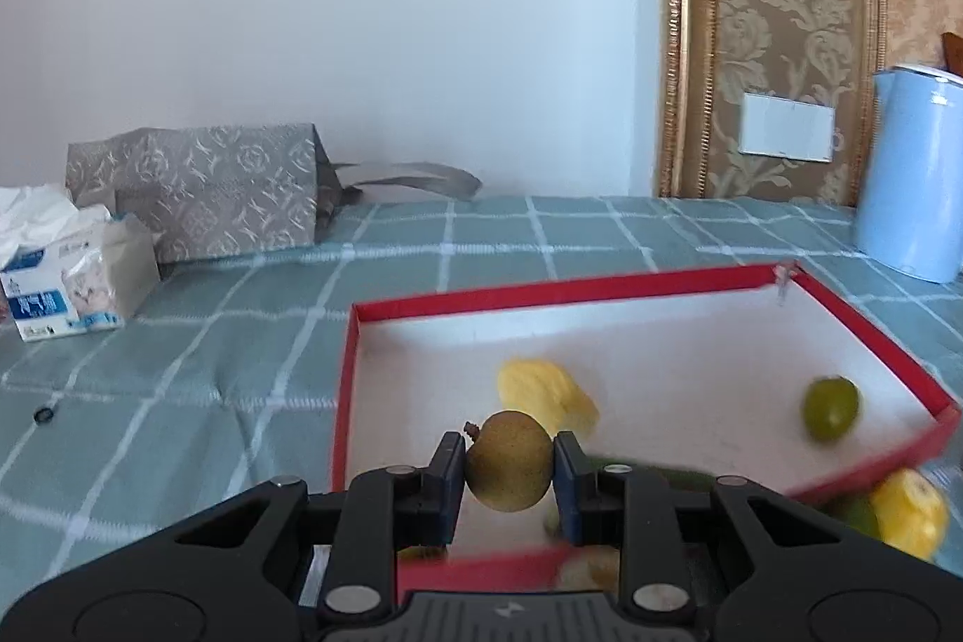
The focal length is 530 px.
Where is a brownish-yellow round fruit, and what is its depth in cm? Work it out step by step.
Pixel: (511, 452)
Edges: (507, 410), (509, 511)
Size in pixels = √((509 − 507)² + (511 − 410)²) = 101 px
Real size ≈ 2.8 cm
Depth = focal length × real size / size in pixels = 530 × 2.8 / 101 = 14.7 cm
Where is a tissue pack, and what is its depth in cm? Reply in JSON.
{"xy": [86, 281], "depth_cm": 31.9}
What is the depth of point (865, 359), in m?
0.29
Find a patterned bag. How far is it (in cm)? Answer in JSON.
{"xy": [215, 192], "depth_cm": 44.2}
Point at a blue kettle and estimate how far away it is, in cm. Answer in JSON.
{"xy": [920, 220], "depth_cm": 43.6}
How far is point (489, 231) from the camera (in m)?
0.52
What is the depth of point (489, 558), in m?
0.16
